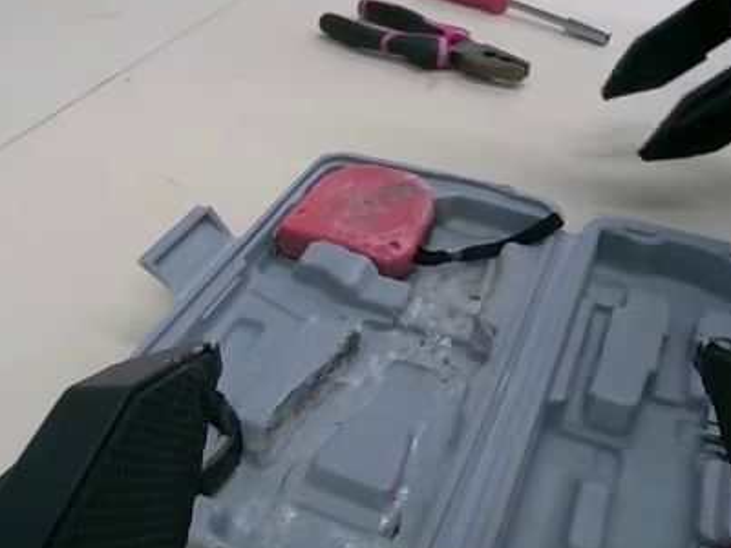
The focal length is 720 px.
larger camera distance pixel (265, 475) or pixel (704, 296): pixel (704, 296)
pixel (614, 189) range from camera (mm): 364
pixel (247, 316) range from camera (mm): 278
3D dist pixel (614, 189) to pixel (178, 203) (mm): 219
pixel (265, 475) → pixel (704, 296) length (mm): 189
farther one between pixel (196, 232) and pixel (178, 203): pixel (178, 203)
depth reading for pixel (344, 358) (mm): 262
